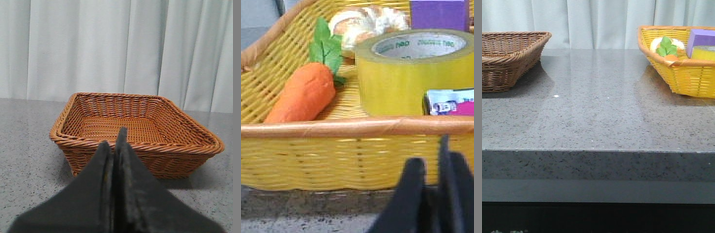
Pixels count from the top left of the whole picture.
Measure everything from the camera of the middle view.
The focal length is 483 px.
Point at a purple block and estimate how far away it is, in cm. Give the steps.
Location: (440, 6)
Edges: (410, 8), (469, 8)
Apparent size = 469 - 410 = 59 px
Physical size ≈ 6.3 cm
Depth = focal length * physical size / apparent size = 483 * 6.3 / 59 = 51.6 cm
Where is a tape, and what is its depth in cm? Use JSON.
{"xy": [418, 71], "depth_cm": 37.0}
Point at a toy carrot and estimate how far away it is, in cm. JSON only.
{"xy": [303, 93], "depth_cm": 39.2}
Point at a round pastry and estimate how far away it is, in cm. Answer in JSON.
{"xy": [369, 22], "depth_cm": 54.0}
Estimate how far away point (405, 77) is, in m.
0.373
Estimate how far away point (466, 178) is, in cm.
9.9
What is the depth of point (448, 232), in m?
0.088
